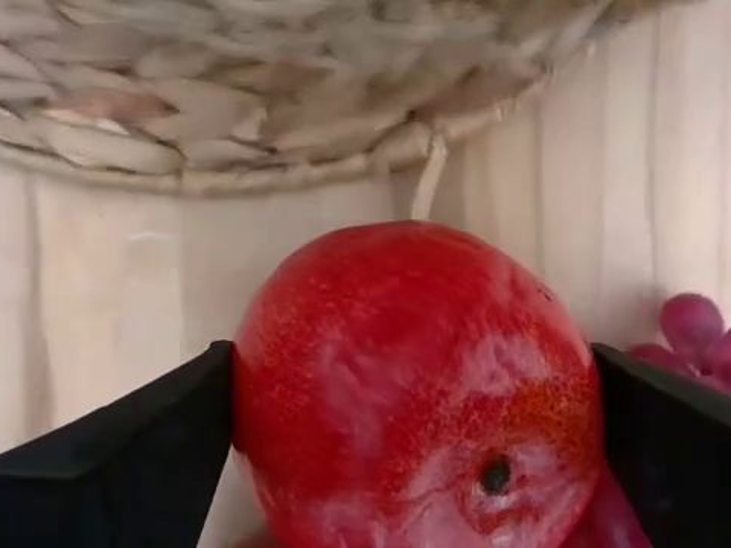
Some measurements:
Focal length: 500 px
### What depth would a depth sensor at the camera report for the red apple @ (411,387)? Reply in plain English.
The image puts the red apple @ (411,387) at a depth of 7.7 cm.

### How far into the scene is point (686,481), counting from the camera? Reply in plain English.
In this image, the depth of point (686,481) is roughly 7.5 cm.

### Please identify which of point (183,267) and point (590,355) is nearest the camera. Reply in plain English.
Of point (183,267) and point (590,355), the camera is closer to point (590,355).

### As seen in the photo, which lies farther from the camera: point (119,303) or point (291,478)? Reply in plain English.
Between point (119,303) and point (291,478), the object deeper in the scene is point (119,303).

